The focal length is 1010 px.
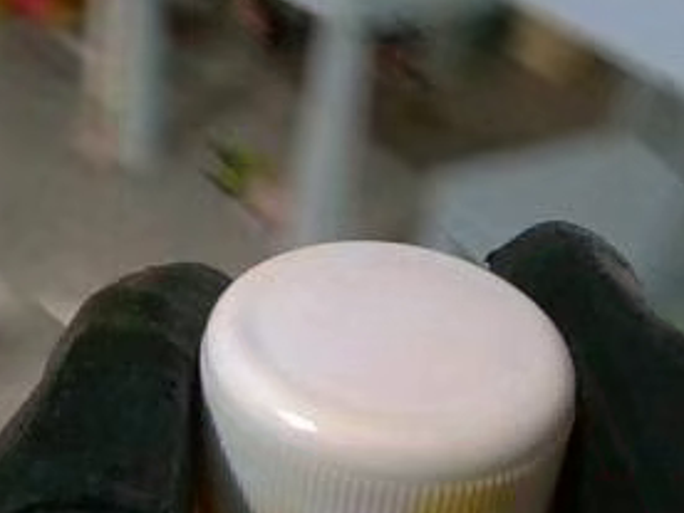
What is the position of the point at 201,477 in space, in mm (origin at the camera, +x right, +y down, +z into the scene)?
(-10, 16, 72)

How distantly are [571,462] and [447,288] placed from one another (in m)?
0.015

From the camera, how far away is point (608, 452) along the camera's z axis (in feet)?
0.228

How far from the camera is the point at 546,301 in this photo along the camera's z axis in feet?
0.272

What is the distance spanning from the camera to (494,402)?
0.225ft

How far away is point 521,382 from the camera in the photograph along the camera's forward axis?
7.0cm

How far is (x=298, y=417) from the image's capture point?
0.216 ft

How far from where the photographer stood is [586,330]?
0.078m

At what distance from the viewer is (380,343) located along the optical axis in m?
0.072

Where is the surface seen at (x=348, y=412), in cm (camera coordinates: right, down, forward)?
(0.0, 1.0, 6.6)

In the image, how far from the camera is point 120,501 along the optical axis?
0.060 metres

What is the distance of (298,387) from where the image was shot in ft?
0.221

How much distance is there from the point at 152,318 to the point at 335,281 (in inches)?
0.56

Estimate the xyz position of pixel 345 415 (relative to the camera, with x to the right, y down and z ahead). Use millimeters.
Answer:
(0, 10, 66)
